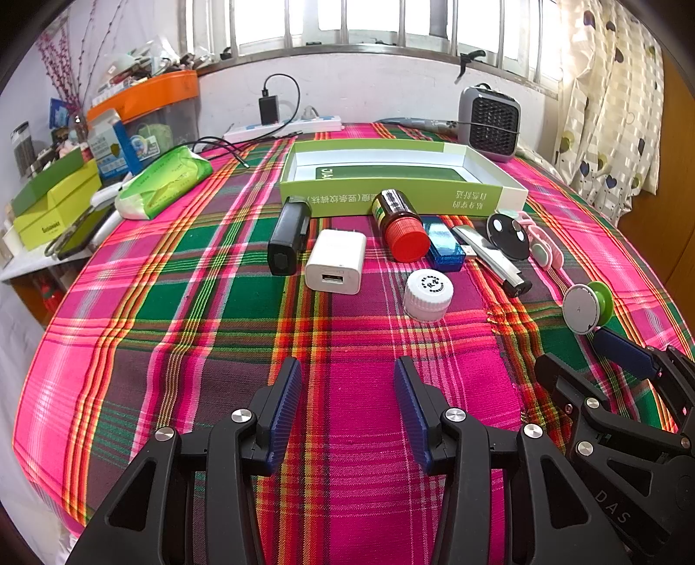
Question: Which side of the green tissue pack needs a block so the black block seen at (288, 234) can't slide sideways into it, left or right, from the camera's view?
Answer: Right

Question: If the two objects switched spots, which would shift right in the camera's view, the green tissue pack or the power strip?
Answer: The green tissue pack

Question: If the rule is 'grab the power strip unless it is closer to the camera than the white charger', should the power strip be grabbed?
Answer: Yes

